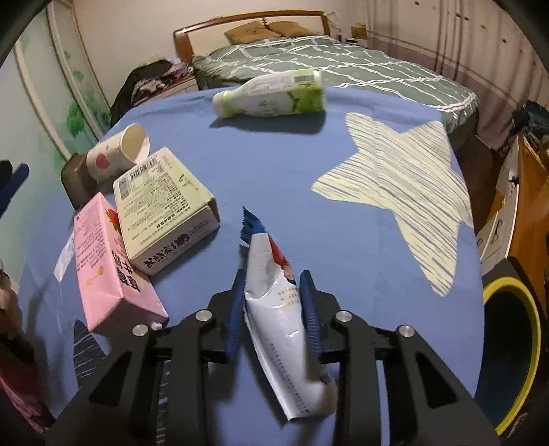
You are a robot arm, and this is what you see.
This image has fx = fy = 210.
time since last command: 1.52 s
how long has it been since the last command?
it's been 1.52 s since the last command.

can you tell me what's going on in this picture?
a black gripper is reaching over a blue-covered table with boxes, a bottle and a few other items on it, with a bed in the background.

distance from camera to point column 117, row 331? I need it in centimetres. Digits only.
9.2

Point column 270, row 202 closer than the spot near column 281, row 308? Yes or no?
no

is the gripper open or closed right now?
it looks open

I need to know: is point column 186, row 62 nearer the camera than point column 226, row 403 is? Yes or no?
no

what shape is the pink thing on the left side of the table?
it's a rectangular box.

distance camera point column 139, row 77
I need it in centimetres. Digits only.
122.8

